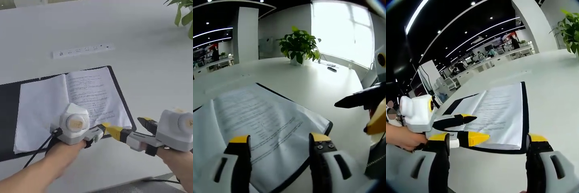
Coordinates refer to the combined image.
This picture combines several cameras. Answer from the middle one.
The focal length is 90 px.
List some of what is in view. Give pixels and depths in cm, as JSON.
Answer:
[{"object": "printed page", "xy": [258, 120], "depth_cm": 16.1}]

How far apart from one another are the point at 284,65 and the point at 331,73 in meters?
0.403

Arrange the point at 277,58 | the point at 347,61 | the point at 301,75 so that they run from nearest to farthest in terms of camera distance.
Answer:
the point at 301,75 < the point at 277,58 < the point at 347,61

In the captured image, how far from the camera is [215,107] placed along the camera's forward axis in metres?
0.168

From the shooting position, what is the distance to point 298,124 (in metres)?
0.157

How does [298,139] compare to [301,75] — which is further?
[301,75]

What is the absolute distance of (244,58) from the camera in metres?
2.235

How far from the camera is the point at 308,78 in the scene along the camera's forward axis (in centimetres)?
42.9

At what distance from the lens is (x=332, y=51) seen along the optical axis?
1.755 metres

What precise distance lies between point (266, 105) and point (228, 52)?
22.884ft

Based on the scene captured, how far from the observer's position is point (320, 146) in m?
0.077

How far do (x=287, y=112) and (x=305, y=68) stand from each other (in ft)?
1.809

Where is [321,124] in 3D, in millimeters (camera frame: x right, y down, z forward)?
(65, 56, 154)

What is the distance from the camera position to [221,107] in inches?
6.79

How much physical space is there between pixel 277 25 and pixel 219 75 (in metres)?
3.083

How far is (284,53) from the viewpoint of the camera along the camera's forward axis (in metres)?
0.708

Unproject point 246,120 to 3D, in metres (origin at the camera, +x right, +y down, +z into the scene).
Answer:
(-0.089, 0.051, 0.155)

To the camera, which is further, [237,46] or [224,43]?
[224,43]
